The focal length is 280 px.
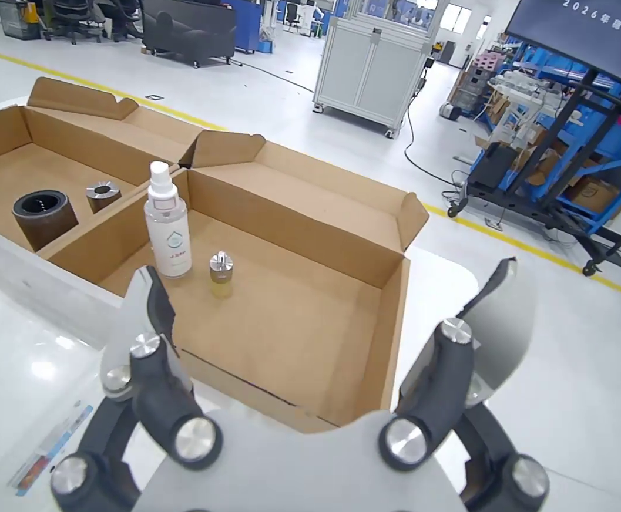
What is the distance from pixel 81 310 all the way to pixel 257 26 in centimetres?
477.0

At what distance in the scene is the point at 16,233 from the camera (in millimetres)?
326

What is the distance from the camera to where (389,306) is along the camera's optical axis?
0.320m

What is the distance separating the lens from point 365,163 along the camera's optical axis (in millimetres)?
2122

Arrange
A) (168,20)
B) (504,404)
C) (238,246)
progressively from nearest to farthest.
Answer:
(238,246) → (504,404) → (168,20)

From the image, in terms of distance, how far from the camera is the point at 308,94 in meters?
3.078

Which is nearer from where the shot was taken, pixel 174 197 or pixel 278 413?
pixel 278 413

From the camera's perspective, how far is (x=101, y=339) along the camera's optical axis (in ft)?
0.832

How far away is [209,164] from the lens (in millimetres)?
420

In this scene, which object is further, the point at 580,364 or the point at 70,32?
the point at 70,32

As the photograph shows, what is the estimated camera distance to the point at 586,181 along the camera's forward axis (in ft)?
6.024

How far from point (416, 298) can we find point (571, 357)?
1282mm

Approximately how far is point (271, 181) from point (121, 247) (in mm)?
232

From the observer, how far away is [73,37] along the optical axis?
118.95 inches

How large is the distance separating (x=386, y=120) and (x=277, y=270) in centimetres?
254.9

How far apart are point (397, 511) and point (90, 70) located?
356.6cm

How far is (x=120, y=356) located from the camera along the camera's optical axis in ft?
0.277

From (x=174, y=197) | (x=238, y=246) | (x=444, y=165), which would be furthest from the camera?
(x=444, y=165)

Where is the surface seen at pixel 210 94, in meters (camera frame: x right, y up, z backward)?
(-0.950, 1.497, -2.526)

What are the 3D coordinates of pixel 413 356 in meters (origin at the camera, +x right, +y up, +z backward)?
(0.122, -0.121, -0.338)

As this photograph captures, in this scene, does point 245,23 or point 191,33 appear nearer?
point 191,33

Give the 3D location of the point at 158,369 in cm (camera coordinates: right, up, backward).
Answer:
(-4.2, -3.1, -7.6)

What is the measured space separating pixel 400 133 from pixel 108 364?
3102mm
